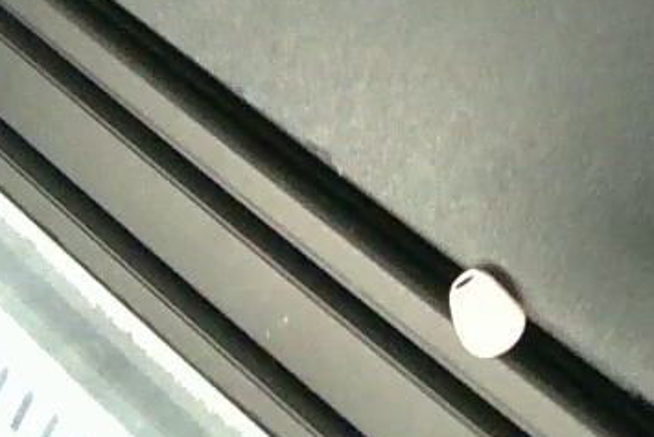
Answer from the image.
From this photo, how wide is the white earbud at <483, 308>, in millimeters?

18 mm

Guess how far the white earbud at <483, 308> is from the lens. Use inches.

7.0 in

